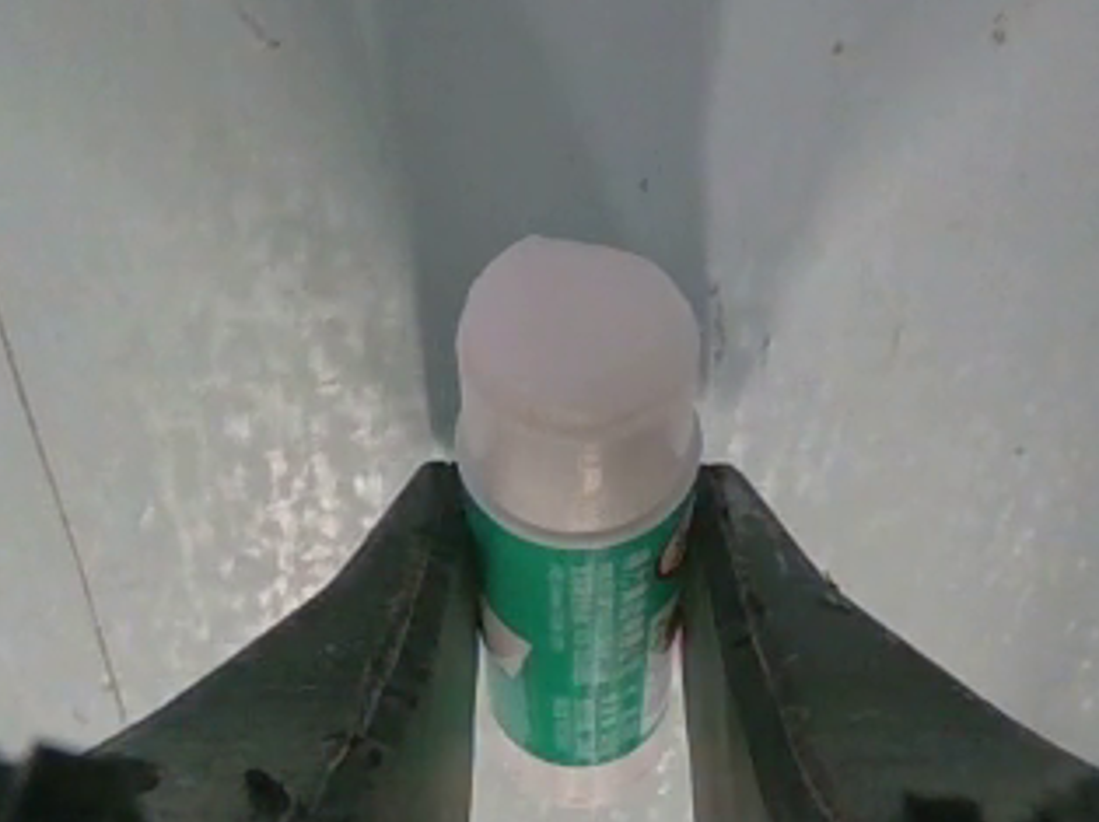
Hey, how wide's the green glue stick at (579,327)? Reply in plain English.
The true width of the green glue stick at (579,327) is 17 millimetres.

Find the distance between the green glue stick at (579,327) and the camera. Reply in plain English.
The distance between the lens and the green glue stick at (579,327) is 110 millimetres.

